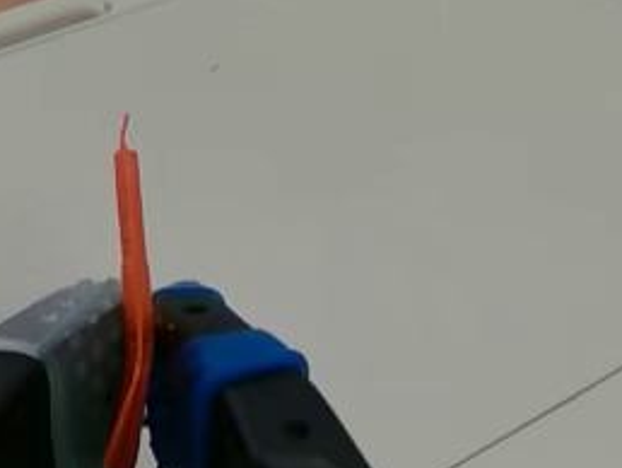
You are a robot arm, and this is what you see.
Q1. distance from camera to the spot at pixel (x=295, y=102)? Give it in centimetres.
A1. 39 centimetres

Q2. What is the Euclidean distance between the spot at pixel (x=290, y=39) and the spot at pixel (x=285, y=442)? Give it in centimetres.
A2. 34 centimetres

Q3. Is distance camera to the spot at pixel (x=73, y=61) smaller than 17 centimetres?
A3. no

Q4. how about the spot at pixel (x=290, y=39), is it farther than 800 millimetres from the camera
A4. no

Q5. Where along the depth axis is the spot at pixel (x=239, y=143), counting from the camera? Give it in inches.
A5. 15 inches

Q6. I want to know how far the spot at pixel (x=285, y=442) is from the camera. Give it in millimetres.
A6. 89 millimetres

